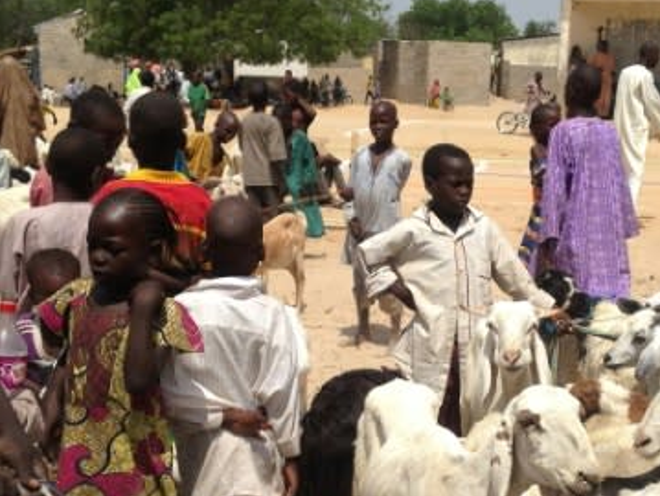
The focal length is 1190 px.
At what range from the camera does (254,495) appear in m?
4.03

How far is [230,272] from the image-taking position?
426cm

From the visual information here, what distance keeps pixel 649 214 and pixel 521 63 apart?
3663 cm

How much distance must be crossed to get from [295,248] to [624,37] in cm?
2256

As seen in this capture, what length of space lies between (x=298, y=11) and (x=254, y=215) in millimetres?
34732

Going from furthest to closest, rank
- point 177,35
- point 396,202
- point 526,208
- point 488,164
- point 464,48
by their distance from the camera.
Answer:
point 464,48 > point 177,35 > point 488,164 > point 526,208 > point 396,202

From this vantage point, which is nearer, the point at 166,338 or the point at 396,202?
the point at 166,338

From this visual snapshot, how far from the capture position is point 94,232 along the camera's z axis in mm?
3722

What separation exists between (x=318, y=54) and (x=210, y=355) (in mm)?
35664

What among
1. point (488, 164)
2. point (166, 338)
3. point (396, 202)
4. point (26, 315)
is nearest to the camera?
point (166, 338)

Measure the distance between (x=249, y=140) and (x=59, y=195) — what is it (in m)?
8.13

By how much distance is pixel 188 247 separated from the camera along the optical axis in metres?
4.64

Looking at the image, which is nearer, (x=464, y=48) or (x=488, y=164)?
(x=488, y=164)

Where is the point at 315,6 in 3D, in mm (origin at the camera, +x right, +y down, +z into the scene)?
(-425, -7688, 38740)

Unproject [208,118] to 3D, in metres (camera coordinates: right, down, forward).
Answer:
(-3.58, -3.84, 36.33)

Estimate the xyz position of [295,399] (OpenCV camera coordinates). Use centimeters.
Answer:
(-12, 53, 411)

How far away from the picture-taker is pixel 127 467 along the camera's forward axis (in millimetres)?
3719

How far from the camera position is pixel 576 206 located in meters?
6.82

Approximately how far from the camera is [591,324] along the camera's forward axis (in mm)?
6348

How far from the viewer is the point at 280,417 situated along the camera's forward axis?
161 inches

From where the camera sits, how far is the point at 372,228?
1031 cm

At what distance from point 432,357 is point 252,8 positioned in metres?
33.3

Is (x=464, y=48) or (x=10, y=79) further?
(x=464, y=48)
